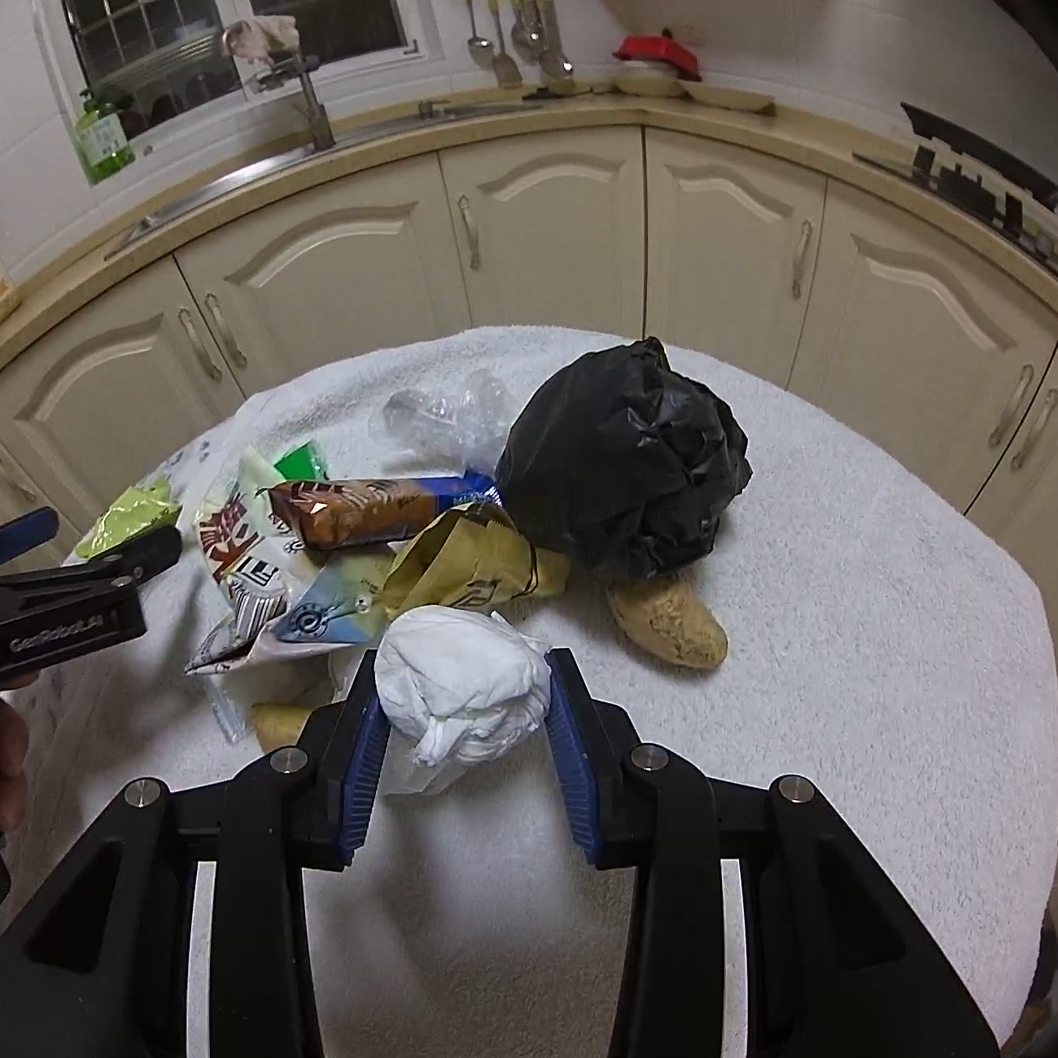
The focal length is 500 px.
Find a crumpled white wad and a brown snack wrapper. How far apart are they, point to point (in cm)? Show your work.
Crumpled white wad: pixel (463, 692), depth ≈ 10.4 cm
Brown snack wrapper: pixel (361, 509), depth ≈ 15.3 cm
Gap in the image plane ≈ 5.2 cm
Depth gap = 15.3 - 10.4 = 4.9 cm
Total distance = sqrt(gap in the image plane^2 + depth gap^2) = sqrt(5.2^2 + 4.9^2) = 7.1 cm
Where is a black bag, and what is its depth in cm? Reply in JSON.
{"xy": [626, 465], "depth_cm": 12.6}
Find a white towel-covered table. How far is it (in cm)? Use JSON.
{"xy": [841, 652], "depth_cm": 14.2}
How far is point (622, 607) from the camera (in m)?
0.151
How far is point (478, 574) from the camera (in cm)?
14.3
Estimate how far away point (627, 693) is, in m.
0.154
